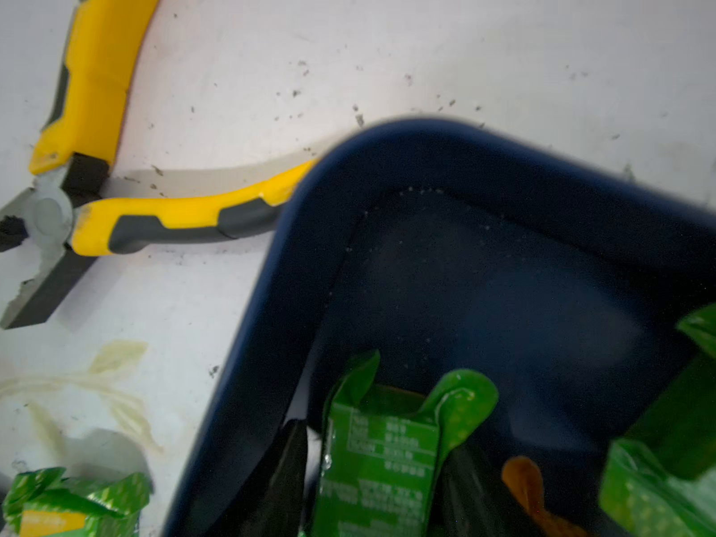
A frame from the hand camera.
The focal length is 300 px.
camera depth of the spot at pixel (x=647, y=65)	8.3 cm
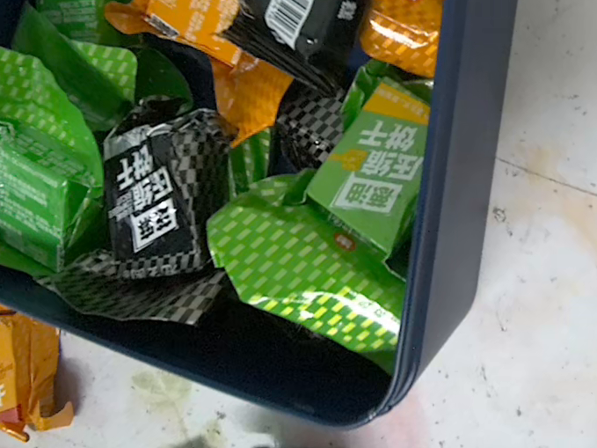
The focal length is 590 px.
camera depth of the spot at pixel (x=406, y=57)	17.1 cm
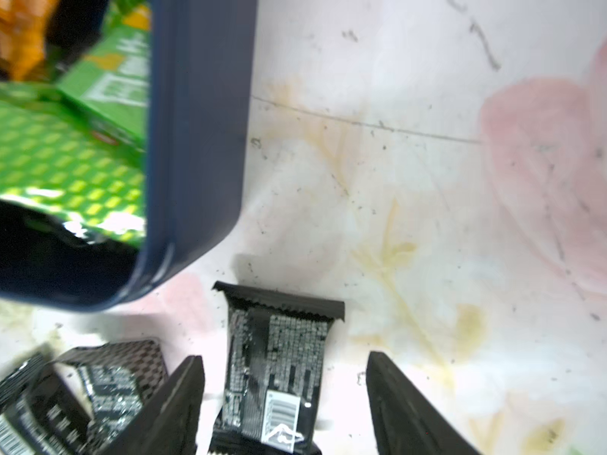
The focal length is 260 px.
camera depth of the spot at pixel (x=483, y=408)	12.2 cm
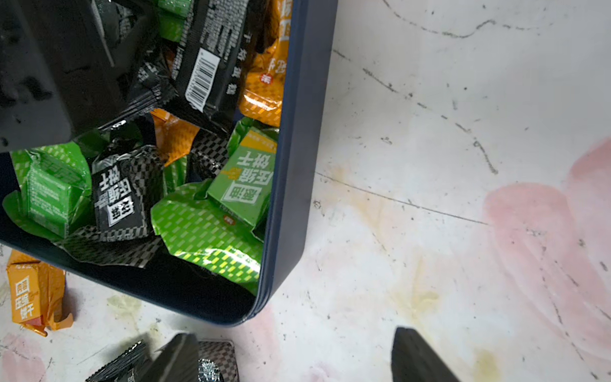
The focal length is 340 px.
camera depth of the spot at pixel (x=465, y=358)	18.9 cm
